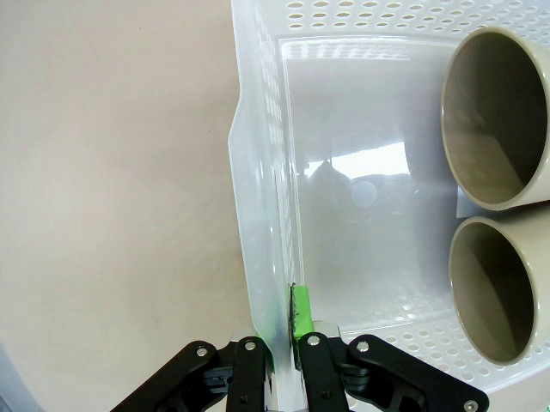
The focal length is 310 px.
Q1. Of the thin basket wall at <259, 172> and the surface at <120, 22>, is the latter farther from the camera?
A1. yes

Q2. 7 cm: is the surface at <323, 47> farther than that from the camera?
A2. yes

Q3. Relative to the camera, is the surface at <506, 50> nearer than the surface at <374, 191>?
A3. yes

Q4. What's the distance to the surface at <220, 51> from the camera position?
A4. 16.9 cm

Q5. How far apart are the surface at <400, 179> and the surface at <120, 22> in real space, point to point?
A5. 21.1 cm

